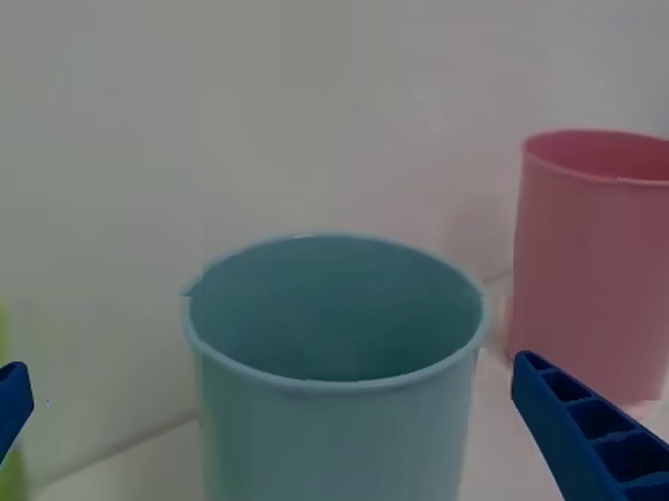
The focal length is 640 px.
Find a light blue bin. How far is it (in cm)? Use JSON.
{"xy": [329, 453], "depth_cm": 28.9}
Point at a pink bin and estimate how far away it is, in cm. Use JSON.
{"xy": [588, 258], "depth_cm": 53.9}
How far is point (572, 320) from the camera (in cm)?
56.4
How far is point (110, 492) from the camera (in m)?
0.509
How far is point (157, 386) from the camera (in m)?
0.553
